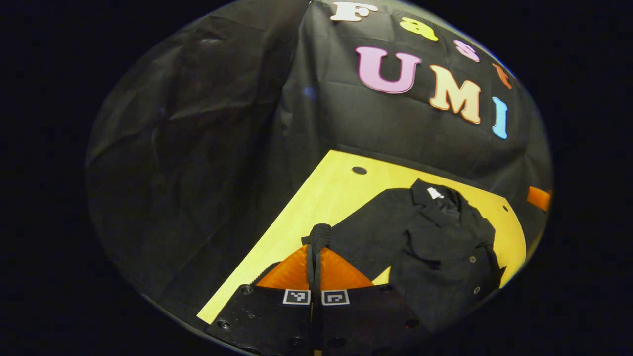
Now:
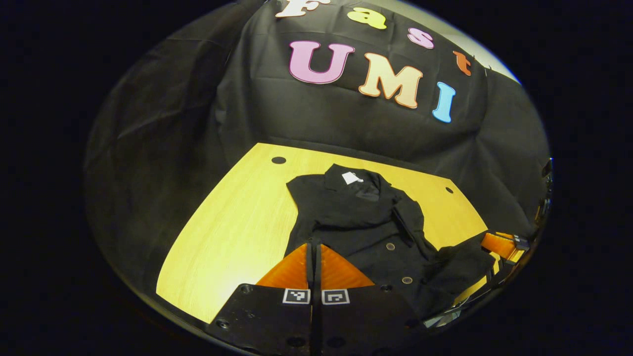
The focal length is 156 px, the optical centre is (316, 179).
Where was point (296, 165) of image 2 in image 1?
[379, 177]
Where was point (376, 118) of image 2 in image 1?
[444, 132]
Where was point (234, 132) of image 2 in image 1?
[300, 137]
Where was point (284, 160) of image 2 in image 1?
[364, 171]
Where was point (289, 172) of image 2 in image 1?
[373, 184]
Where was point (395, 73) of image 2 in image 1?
[459, 87]
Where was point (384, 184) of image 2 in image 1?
[463, 201]
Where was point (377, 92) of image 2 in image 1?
[446, 105]
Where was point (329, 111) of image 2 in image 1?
[402, 122]
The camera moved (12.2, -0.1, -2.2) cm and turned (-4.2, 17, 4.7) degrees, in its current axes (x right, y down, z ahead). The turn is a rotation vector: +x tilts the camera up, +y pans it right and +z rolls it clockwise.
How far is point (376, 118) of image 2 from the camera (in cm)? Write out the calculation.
In image 1: (444, 132)
Lens distortion: too large to triangulate
Depth by eye ≈ 71.3 cm
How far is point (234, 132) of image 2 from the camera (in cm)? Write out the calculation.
In image 1: (300, 137)
Lens distortion: too large to triangulate
Depth by eye ≈ 76.2 cm
